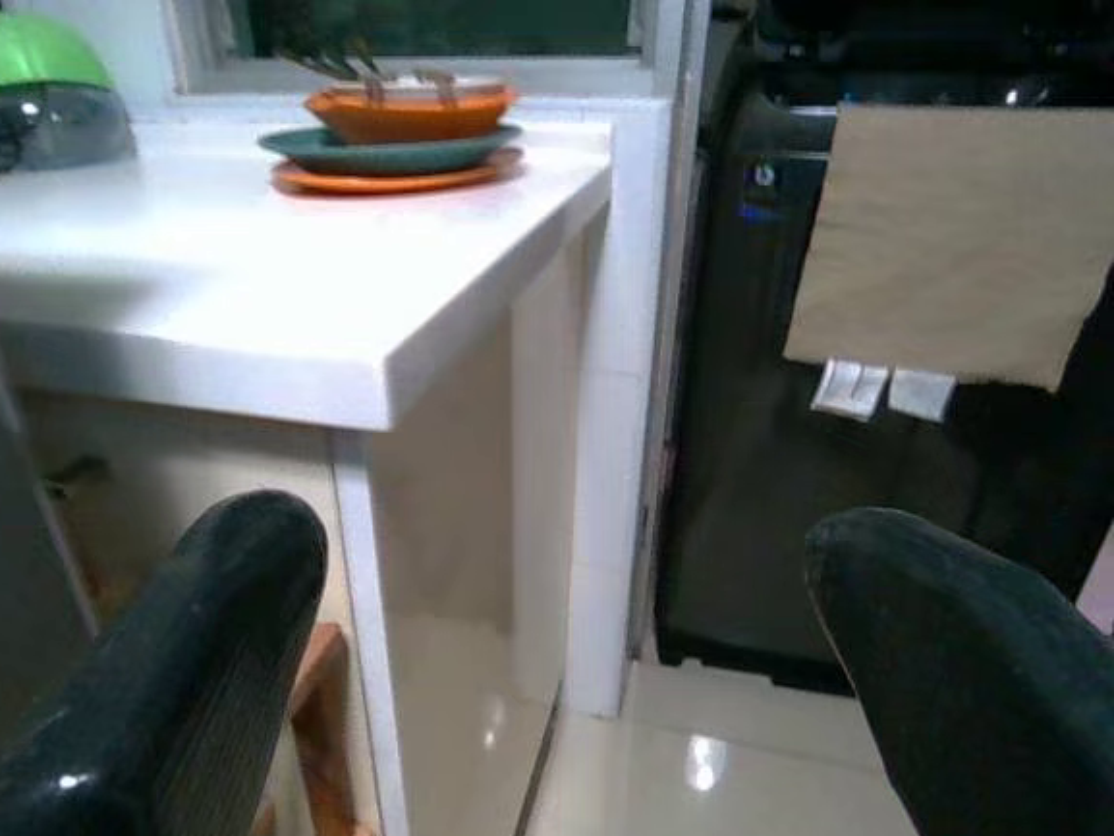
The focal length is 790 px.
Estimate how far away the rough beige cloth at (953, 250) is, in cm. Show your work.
True size ≈ 27.7 cm
Edge pixels: (943, 371), (967, 108)
Size in the image = √((967 - 943)² + (371 - 108)²) = 264 px
Distance = focal length · true size / size in the image = 790 · 27.7 / 264 = 82.9 cm
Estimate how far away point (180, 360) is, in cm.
34.4
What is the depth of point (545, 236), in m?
0.562
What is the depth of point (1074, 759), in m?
0.060
